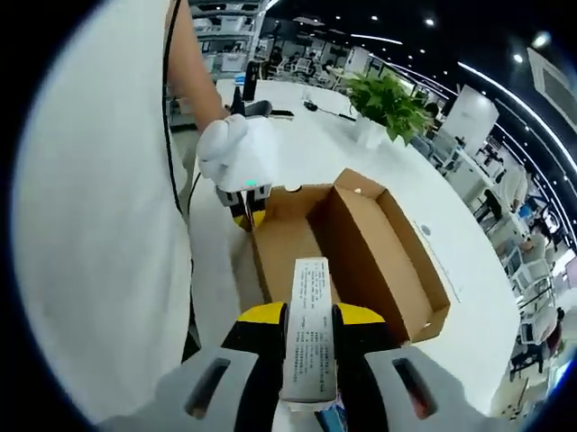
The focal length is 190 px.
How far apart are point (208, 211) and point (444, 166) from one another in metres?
3.406

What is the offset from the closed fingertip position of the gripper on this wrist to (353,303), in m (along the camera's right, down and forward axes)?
(0.073, 0.085, 0.162)

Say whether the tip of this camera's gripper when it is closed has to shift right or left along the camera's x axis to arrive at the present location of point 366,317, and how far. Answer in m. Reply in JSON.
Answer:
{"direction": "right", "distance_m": 0.022}

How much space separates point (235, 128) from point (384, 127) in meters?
0.686

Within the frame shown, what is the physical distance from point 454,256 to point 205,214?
69.4 centimetres

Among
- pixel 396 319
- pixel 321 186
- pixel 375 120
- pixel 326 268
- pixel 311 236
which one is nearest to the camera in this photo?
pixel 326 268

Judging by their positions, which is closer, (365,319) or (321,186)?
(365,319)

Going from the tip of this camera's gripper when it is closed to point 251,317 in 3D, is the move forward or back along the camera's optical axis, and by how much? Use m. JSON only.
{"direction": "back", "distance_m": 0.042}

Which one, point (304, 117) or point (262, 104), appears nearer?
point (262, 104)

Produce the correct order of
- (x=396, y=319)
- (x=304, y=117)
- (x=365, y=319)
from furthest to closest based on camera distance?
(x=304, y=117)
(x=396, y=319)
(x=365, y=319)

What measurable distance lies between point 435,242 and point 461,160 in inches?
115.85

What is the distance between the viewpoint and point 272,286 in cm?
28.2

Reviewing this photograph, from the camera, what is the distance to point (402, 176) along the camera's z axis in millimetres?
667

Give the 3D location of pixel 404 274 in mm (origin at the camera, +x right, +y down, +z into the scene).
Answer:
(180, 99, 298)

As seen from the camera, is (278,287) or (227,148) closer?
(227,148)

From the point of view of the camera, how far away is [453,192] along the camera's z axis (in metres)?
0.797

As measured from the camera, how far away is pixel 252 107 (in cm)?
60.0

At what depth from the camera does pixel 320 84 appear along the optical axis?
14.429 feet

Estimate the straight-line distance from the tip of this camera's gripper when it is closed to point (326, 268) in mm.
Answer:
22

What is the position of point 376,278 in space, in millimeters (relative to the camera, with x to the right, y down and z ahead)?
(104, 84, 249)

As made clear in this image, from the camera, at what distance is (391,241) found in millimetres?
342

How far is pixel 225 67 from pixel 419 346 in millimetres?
2571

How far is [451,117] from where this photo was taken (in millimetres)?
3366

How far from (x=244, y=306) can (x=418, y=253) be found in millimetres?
336

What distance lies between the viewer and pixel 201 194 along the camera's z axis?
359 millimetres

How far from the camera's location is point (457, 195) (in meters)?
0.794

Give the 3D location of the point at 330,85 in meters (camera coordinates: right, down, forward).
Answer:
(0.777, -3.910, 4.505)
